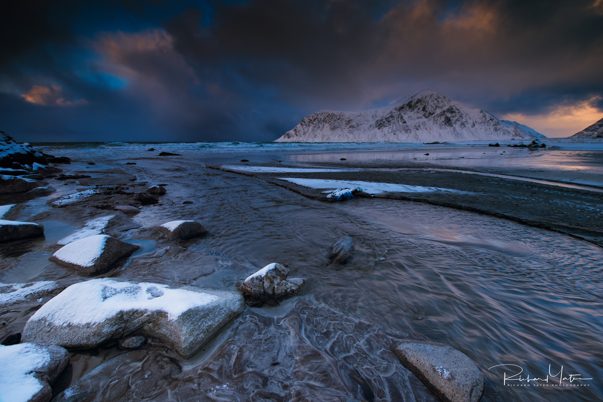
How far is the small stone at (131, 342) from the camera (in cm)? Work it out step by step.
Opposite edges: (118, 346), (146, 339)
Real size ≈ 24.9 cm
Size in pixels = sqrt((146 - 118)^2 + (346 - 339)^2) = 29 px
Focal length ≈ 220 px
Depth = focal length * real size / size in pixels = 220 * 24.9 / 29 = 188.9 cm
